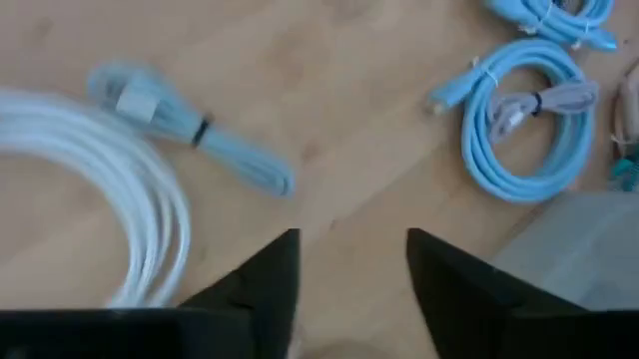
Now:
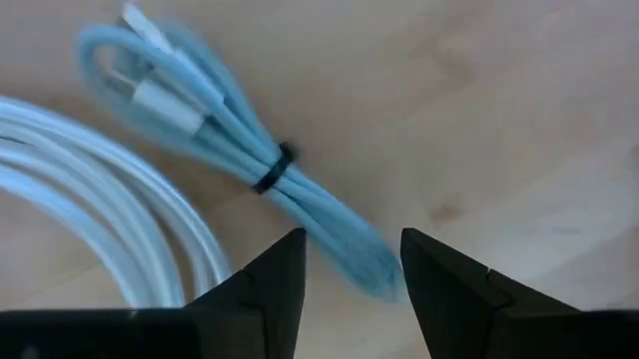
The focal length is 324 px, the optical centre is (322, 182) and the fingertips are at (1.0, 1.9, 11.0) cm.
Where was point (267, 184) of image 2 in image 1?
[196, 143]
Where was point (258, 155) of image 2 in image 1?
[187, 128]
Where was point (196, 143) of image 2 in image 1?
[152, 127]
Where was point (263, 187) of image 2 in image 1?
[195, 145]
